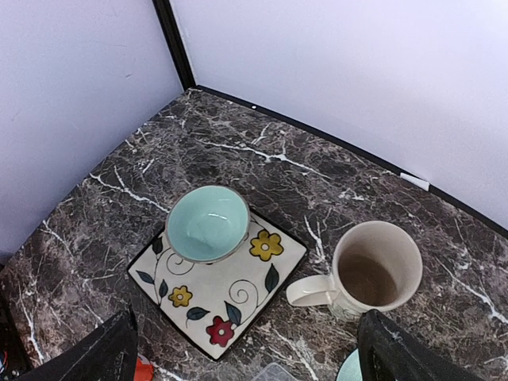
Operator: Want the tall patterned mug farther from the image centre? Push it from which side, left or right?
Robot: left
Operator: What sign is the tall patterned mug's horizontal offset from centre if rightward counts as positive, negative or positive?
Robot: positive
